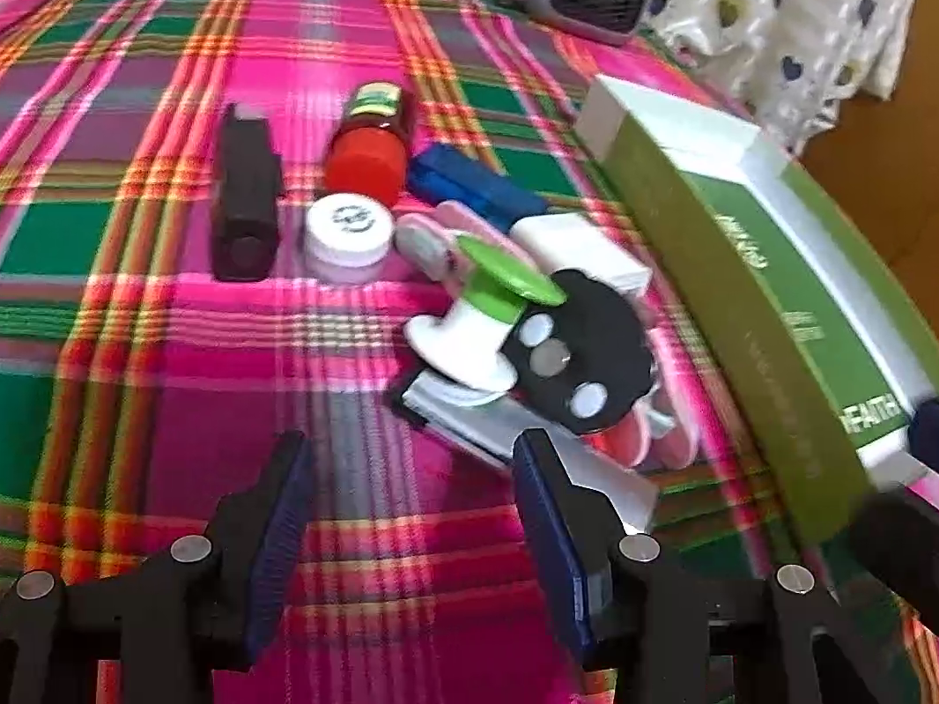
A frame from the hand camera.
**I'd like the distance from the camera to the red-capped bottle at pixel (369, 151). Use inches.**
6.9in

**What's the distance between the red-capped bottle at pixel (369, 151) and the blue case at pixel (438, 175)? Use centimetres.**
3.5cm

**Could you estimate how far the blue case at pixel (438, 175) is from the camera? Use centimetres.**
20.0cm

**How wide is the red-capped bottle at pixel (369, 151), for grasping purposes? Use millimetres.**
27mm

